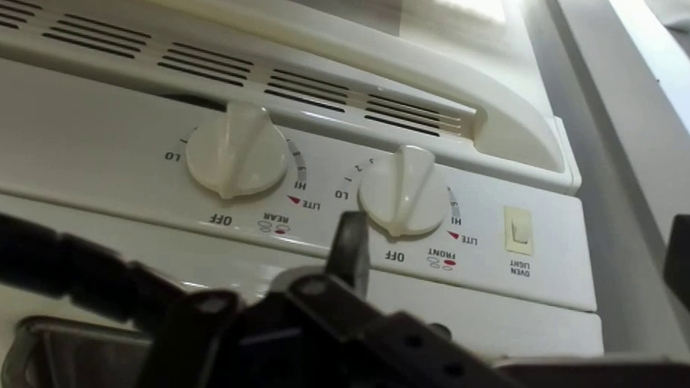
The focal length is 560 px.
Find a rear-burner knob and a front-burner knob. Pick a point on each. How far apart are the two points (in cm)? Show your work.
Rear-burner knob: pixel (237, 152), depth: about 27.7 cm
Front-burner knob: pixel (404, 194), depth: about 29.4 cm
Offset across the image: about 8.5 cm
Depth offset = 29.4 - 27.7 = 1.7 cm
Distance = sqrt(offset across the image^2 + depth offset^2) = sqrt(8.5^2 + 1.7^2) = 8.7 cm
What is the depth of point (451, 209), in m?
0.314
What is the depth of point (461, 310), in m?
0.274
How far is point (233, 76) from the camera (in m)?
0.333
